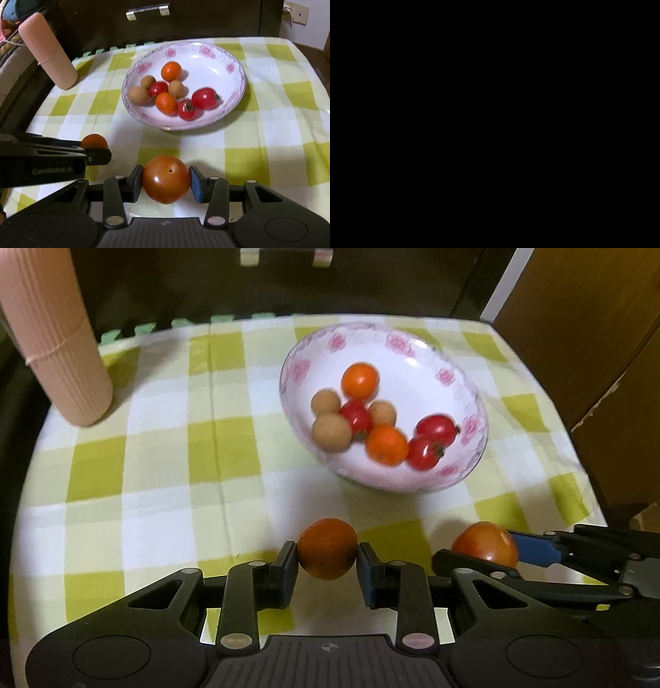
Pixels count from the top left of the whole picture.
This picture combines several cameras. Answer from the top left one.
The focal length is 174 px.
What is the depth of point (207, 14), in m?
0.28
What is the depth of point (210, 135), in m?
0.22
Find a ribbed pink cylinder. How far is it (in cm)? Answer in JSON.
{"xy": [47, 51], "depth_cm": 25.2}
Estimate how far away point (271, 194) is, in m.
0.07
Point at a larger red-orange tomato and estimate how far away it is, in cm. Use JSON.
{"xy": [166, 179], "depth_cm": 11.8}
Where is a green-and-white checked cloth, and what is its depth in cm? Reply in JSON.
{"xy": [279, 107], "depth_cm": 21.1}
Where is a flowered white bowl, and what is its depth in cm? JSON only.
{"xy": [233, 60], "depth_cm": 23.8}
